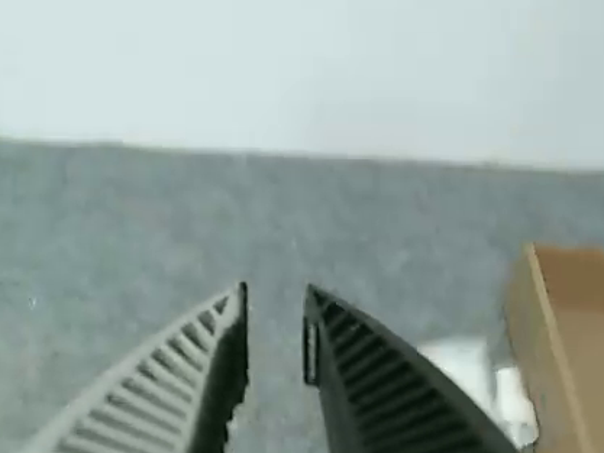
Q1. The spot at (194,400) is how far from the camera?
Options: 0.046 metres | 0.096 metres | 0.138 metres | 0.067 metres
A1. 0.096 metres

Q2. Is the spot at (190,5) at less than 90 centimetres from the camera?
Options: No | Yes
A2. Yes

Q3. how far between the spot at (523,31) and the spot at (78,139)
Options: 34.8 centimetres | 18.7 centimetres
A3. 34.8 centimetres

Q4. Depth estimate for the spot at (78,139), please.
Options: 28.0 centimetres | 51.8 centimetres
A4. 51.8 centimetres

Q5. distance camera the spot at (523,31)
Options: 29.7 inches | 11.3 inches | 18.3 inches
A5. 18.3 inches

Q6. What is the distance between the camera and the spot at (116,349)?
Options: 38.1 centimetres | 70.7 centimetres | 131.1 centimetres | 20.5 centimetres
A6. 38.1 centimetres

